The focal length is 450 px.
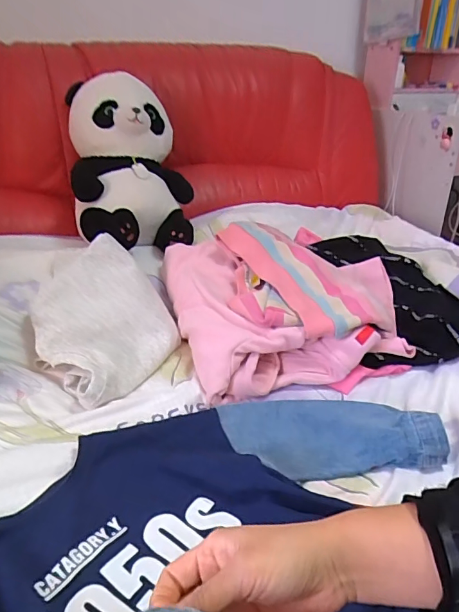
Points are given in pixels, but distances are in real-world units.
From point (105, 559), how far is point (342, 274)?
1.999ft

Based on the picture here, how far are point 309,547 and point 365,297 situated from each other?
1.801 feet

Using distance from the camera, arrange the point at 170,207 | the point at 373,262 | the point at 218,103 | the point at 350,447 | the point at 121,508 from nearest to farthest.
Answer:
the point at 121,508
the point at 350,447
the point at 373,262
the point at 170,207
the point at 218,103

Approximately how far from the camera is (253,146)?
1576mm

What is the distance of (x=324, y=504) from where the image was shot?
49.8cm

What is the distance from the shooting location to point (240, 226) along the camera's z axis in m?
0.89

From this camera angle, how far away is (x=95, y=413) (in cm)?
65.3

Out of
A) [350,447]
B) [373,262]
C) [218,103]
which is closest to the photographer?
[350,447]

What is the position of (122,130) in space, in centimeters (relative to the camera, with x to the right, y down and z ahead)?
(-23.3, -38.1, 97.4)

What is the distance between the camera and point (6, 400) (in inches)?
26.90

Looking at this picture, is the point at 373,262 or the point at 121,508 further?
the point at 373,262

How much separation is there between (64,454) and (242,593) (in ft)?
1.29

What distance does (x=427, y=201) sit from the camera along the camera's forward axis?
4.994 feet

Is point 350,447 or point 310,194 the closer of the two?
point 350,447

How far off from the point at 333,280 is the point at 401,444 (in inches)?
12.87

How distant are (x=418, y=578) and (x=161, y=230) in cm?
87.1

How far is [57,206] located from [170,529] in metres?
0.87

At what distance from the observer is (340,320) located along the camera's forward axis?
27.61 inches

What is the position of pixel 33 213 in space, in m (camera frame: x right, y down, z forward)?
(-0.473, -0.224, 1.078)

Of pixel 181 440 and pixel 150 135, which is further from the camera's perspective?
pixel 150 135

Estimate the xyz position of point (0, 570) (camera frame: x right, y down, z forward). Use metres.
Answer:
(-0.223, 0.258, 0.436)

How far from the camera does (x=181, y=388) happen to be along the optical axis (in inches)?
28.10

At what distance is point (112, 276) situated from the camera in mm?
810
